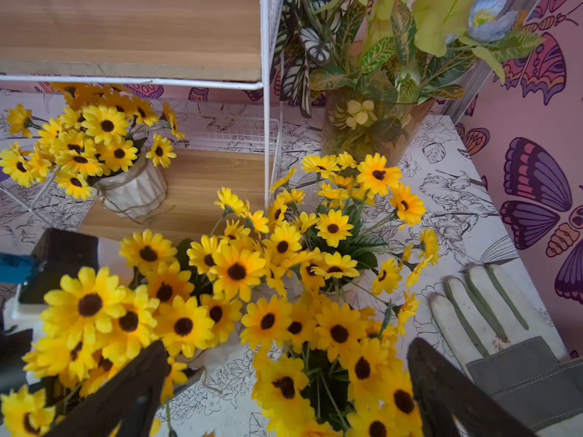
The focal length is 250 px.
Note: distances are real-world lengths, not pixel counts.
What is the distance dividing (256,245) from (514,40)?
0.33 meters

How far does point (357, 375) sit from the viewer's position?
159 mm

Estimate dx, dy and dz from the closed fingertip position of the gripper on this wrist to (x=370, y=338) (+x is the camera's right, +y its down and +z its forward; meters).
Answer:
(0.056, 0.029, 0.078)

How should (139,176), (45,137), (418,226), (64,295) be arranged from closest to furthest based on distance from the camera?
(64,295) → (45,137) → (139,176) → (418,226)

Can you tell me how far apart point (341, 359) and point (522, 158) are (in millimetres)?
491

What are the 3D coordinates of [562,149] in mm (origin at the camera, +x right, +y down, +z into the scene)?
(401, -96, 368)

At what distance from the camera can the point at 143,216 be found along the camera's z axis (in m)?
0.38

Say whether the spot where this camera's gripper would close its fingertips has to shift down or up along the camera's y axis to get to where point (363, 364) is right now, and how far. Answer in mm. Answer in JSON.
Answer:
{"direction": "down", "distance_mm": 41}

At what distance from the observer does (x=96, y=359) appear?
5.75 inches

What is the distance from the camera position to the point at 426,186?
0.45m

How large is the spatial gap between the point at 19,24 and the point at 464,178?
2.004ft

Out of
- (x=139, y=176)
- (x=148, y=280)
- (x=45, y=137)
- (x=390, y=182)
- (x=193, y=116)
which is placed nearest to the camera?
(x=148, y=280)

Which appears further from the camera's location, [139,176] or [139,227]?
[139,227]

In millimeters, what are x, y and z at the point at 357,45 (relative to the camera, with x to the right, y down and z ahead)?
(83, -203, 306)

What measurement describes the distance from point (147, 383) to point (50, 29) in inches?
9.61

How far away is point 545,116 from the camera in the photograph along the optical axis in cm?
39.3

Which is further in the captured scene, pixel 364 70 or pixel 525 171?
pixel 525 171

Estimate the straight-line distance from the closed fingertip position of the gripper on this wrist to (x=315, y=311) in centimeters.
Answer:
8.8

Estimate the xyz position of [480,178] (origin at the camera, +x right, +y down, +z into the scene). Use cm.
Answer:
(35.9, -7.0, 47.1)

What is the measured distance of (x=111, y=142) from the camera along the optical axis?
258mm

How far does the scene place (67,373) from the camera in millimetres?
143

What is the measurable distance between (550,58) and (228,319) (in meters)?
0.58

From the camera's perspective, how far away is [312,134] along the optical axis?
0.52 m

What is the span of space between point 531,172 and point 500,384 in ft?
1.06

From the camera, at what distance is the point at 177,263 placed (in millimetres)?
185

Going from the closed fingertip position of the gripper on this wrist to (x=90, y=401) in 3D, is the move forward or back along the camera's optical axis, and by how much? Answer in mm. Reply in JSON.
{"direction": "back", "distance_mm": 31}

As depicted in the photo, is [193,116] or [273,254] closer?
[273,254]
